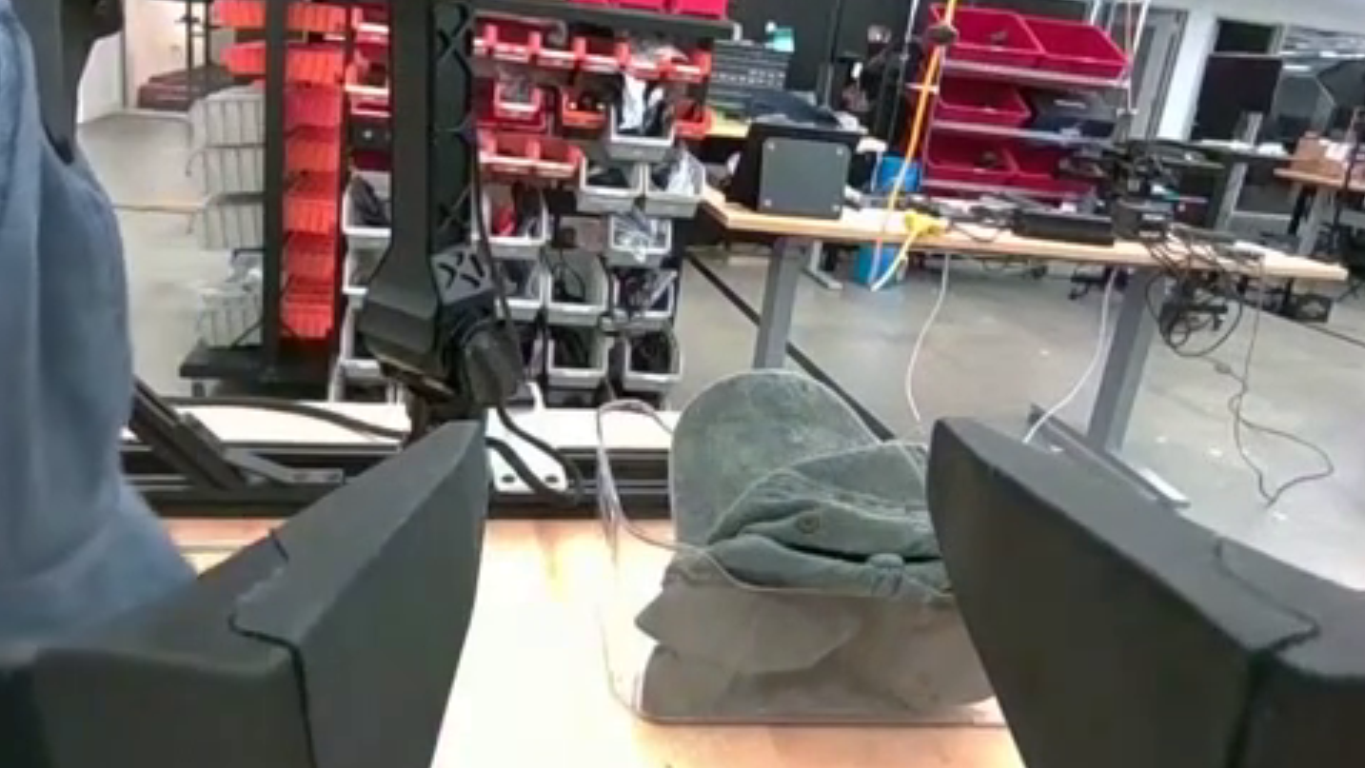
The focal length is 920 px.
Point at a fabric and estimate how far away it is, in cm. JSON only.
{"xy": [801, 620], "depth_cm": 43.3}
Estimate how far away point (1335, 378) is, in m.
3.967
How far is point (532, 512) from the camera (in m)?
0.628
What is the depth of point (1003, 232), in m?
2.403
